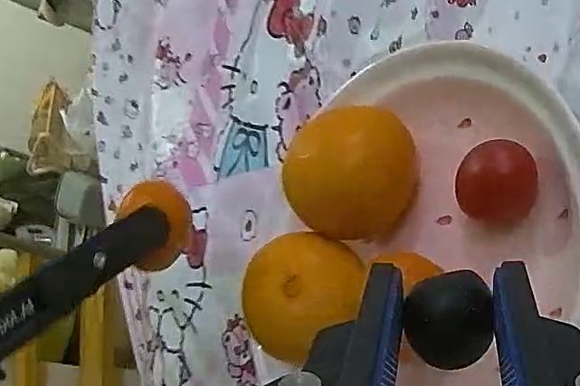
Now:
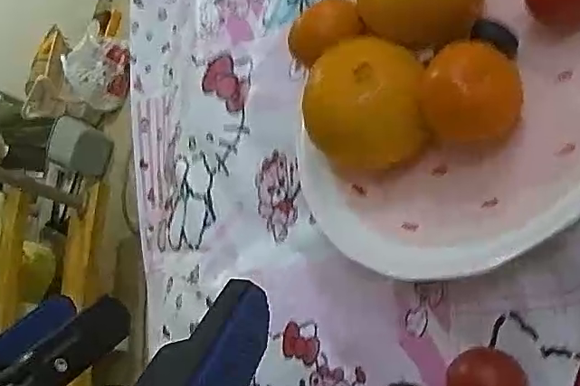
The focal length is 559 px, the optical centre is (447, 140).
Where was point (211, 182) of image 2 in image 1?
[182, 337]
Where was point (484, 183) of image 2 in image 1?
[427, 383]
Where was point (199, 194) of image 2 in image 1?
[173, 349]
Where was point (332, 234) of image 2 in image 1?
out of view
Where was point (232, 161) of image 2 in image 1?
[198, 318]
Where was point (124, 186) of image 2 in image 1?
hidden
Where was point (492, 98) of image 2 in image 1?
hidden
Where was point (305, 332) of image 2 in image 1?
out of view
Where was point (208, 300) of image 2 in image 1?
out of view
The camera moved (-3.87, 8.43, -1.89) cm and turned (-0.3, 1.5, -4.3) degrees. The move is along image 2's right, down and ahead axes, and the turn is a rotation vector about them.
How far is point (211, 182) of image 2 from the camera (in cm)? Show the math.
In image 1: (182, 337)
Lens distortion: too large to triangulate
Depth by eye ≈ 32.9 cm
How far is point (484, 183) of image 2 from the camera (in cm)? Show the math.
In image 1: (427, 383)
Lens distortion: too large to triangulate
Depth by eye ≈ 24.3 cm
